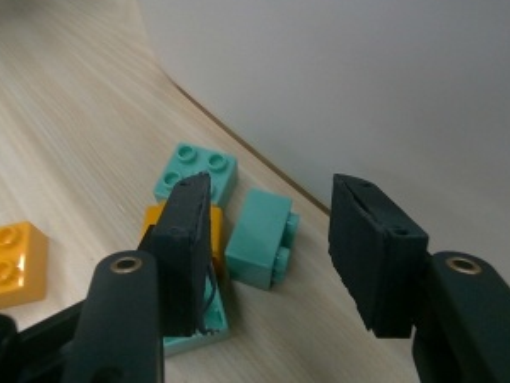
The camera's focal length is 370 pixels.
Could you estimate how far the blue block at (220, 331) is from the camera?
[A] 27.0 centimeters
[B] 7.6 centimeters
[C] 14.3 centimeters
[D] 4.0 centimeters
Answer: [C] 14.3 centimeters
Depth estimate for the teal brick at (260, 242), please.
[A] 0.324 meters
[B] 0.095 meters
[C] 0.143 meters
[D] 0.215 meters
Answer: [C] 0.143 meters
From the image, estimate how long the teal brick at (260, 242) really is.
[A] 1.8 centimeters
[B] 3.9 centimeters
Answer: [B] 3.9 centimeters
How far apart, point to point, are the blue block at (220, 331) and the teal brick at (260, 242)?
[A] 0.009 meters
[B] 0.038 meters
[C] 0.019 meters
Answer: [B] 0.038 meters
